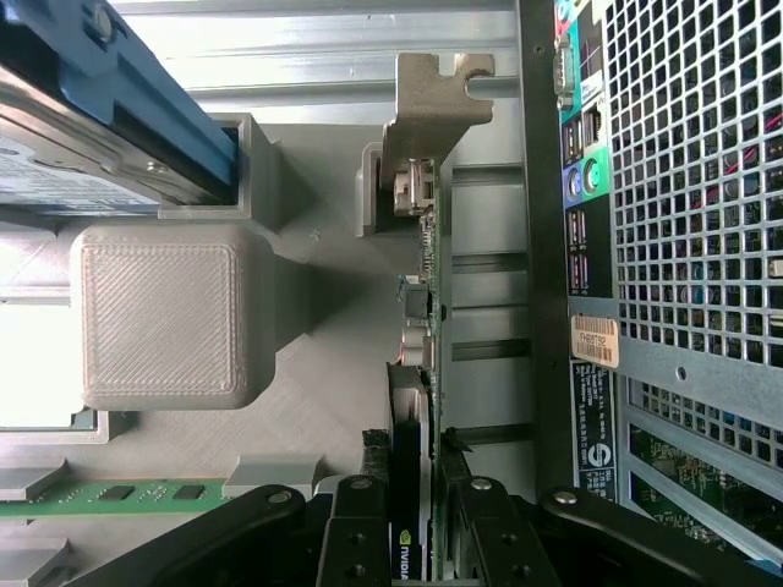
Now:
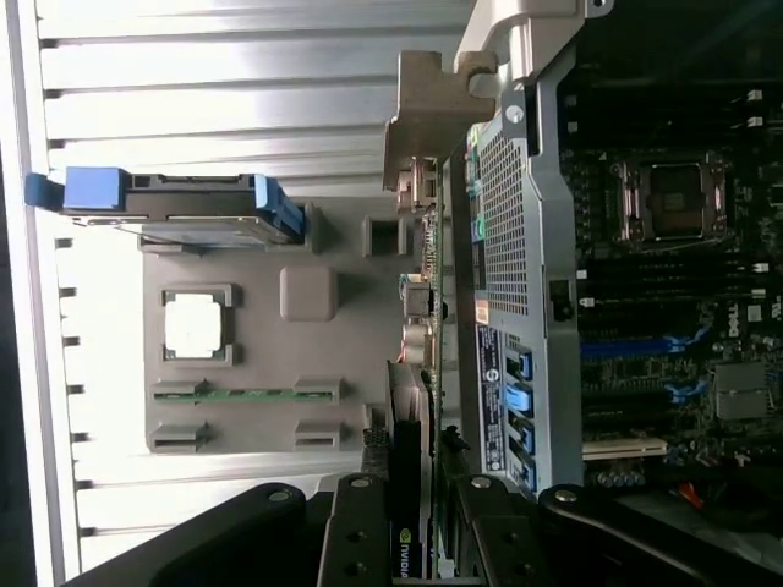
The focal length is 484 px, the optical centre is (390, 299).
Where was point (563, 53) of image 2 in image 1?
out of view
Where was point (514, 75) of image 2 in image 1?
out of view
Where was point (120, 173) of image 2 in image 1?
out of view
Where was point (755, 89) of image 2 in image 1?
out of view
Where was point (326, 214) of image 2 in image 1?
[289, 157]
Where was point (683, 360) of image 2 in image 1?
out of view
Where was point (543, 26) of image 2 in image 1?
out of view
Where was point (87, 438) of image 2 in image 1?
out of view
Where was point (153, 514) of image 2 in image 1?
out of view
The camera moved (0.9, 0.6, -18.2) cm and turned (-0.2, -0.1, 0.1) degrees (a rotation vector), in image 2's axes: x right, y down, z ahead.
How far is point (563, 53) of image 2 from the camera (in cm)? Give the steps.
Same point in image 1: out of view, so can't triangulate
Estimated depth ≈ 24.2 cm
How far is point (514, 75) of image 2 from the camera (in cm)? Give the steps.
Same point in image 1: out of view, so can't triangulate
Estimated depth ≈ 24.2 cm
